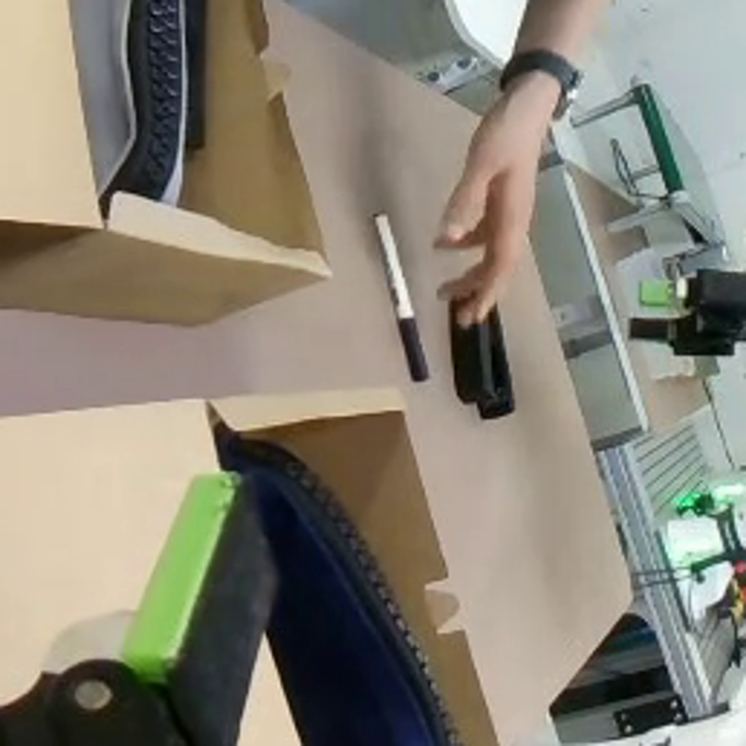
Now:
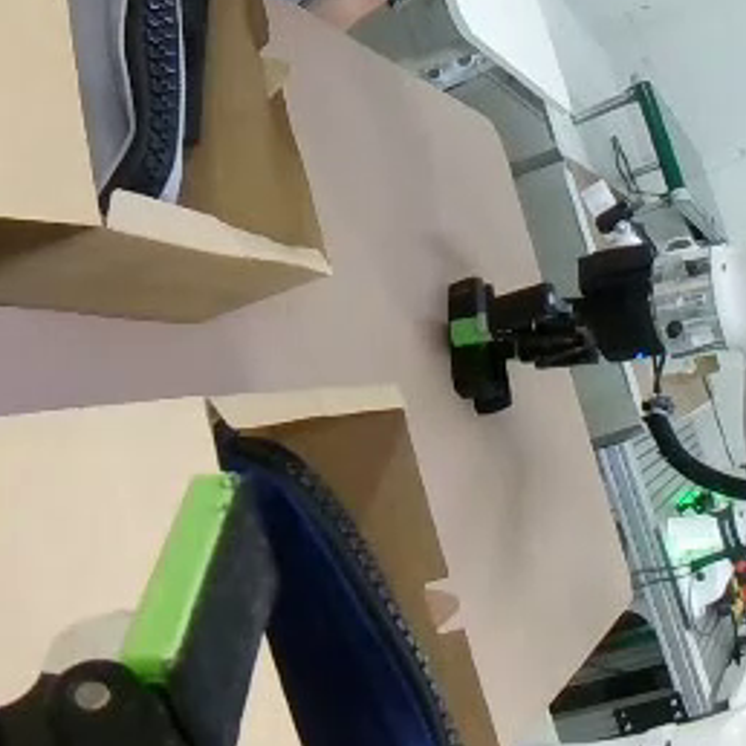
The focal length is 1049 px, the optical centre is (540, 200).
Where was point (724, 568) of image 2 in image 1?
[724, 570]
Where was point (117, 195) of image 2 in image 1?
[117, 198]
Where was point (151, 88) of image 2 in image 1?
[153, 93]
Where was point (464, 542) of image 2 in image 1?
[463, 543]
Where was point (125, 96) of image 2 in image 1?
[127, 101]
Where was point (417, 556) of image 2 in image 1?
[417, 557]
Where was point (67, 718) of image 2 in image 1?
on the gripper
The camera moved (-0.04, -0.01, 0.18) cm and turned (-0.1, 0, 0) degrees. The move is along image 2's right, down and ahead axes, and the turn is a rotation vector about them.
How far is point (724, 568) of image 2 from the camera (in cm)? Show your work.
Same point in image 1: (724, 570)
Lens distortion: too large to triangulate
Estimated depth ≈ 234.1 cm
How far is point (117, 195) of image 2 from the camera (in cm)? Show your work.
Same point in image 1: (117, 198)
Lens distortion: too large to triangulate
Estimated depth ≈ 36.8 cm
